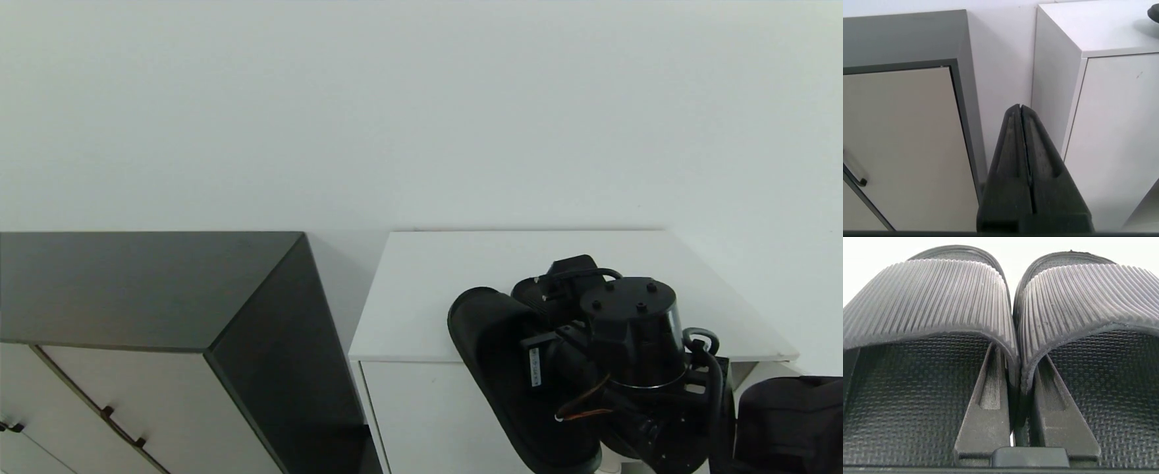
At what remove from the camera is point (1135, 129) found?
0.41 metres

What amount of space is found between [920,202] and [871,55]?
0.36m

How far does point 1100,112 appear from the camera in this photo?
37.4cm

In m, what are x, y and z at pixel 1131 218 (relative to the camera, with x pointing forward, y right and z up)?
(0.711, 0.441, -0.339)

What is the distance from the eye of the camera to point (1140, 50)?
302 mm

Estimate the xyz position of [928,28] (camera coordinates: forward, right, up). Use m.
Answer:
(0.409, -0.137, 0.170)

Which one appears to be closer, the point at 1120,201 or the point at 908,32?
the point at 908,32

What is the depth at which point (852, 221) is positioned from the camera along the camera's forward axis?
1.847 ft

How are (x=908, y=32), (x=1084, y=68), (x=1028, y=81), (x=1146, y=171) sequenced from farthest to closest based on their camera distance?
1. (x=1028, y=81)
2. (x=1146, y=171)
3. (x=908, y=32)
4. (x=1084, y=68)

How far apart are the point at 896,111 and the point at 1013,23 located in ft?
1.16

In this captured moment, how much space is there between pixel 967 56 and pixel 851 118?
234mm

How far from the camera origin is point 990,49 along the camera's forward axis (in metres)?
0.57

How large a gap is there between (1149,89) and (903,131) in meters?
0.42

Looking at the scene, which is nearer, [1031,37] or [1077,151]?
[1077,151]

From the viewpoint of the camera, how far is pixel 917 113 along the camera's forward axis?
0.35m

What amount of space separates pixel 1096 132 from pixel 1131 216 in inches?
19.83

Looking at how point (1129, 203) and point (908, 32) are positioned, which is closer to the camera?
point (908, 32)

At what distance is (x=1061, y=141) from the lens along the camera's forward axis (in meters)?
0.42

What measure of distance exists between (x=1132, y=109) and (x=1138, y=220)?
1.775 feet

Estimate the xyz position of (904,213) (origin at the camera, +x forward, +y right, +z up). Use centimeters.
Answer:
(55.4, -25.2, -24.6)

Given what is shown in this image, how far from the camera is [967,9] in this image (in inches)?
20.01

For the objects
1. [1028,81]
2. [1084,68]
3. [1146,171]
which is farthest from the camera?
[1028,81]

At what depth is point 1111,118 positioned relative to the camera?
1.268 ft
